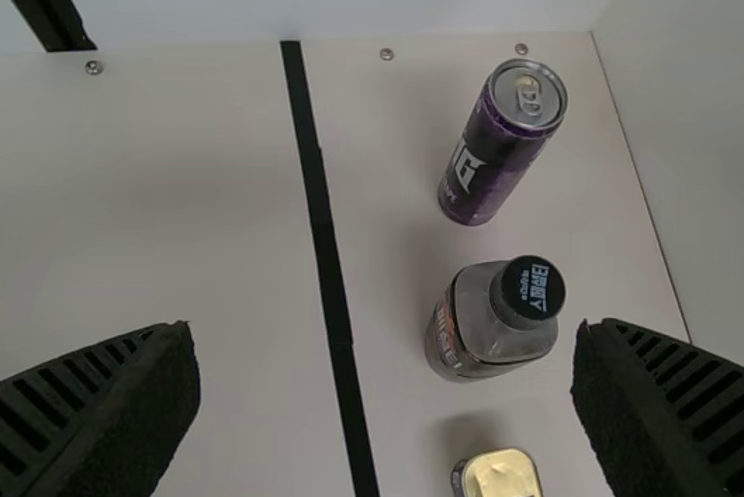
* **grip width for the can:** 53 millimeters
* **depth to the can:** 379 millimeters
